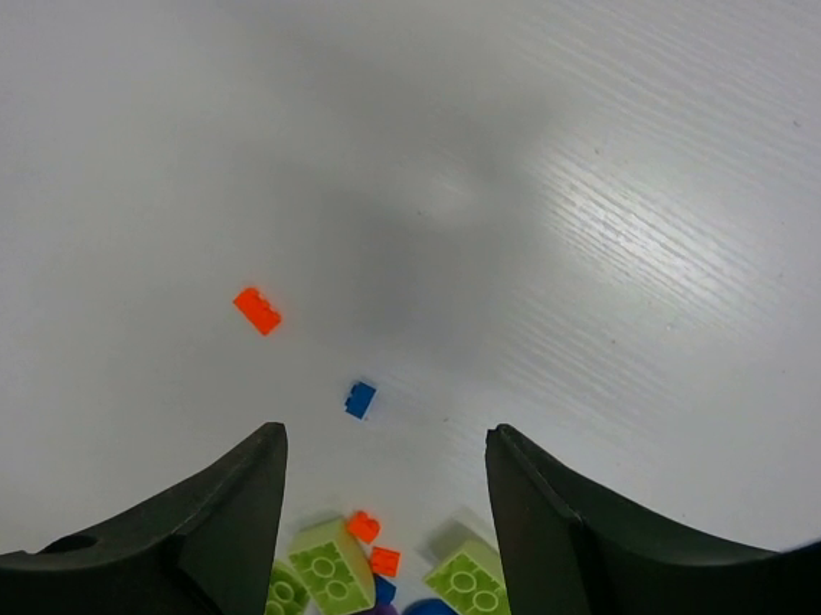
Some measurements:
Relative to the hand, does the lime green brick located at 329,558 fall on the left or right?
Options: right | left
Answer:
left
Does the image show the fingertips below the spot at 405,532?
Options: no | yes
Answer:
no
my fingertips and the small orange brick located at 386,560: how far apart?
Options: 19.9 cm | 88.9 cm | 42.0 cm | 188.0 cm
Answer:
19.9 cm
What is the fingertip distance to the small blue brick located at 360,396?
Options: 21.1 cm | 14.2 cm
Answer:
14.2 cm
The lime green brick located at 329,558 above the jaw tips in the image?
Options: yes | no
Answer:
no
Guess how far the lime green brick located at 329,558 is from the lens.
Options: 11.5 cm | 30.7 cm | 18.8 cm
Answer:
30.7 cm
